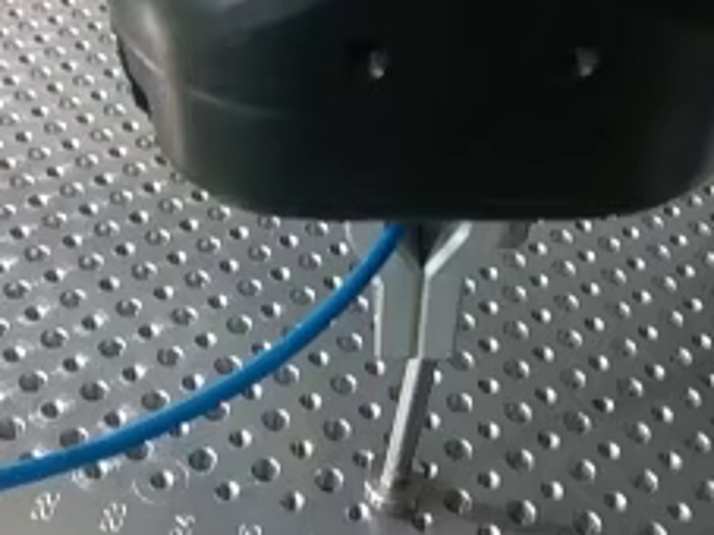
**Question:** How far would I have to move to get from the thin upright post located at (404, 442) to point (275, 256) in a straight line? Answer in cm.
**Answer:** 11.8 centimetres.

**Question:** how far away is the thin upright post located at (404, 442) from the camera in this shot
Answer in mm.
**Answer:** 274 millimetres.

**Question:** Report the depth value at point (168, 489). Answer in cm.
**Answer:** 28.3 centimetres.

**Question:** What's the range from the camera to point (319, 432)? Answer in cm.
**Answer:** 30.6 centimetres.

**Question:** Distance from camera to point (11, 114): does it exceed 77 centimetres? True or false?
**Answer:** False.

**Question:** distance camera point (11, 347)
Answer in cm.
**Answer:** 31.8 centimetres.

